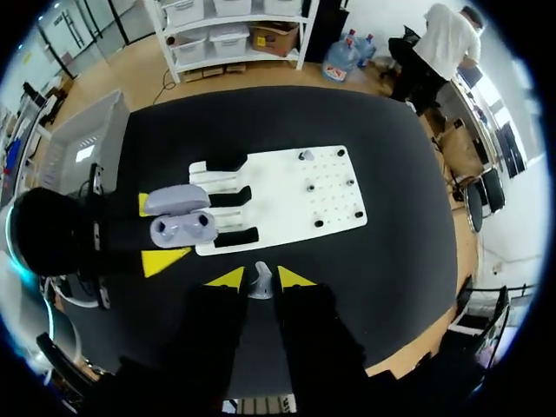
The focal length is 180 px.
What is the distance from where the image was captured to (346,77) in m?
1.287

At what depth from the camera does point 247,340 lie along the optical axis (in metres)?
0.243

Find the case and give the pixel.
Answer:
[183,228]

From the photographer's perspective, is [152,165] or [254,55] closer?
[152,165]

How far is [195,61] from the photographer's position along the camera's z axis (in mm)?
1125

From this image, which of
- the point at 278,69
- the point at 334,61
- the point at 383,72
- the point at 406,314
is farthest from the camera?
the point at 383,72

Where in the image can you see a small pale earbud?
[259,281]

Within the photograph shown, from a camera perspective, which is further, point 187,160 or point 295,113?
point 295,113

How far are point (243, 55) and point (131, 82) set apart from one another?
1.280 metres

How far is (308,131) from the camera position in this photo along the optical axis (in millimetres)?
338

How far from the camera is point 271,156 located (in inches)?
12.27

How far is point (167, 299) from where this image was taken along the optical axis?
246 mm

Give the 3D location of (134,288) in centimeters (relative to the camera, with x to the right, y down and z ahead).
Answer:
(-24.2, 15.7, 24.2)

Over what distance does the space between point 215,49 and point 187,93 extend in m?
0.473

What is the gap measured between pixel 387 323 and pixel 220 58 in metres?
1.835

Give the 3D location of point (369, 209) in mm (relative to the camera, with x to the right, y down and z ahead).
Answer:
(191, 14, 308)

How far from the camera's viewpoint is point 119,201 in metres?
0.278

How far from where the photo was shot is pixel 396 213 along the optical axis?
31.0cm

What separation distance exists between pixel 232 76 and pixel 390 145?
1.493m
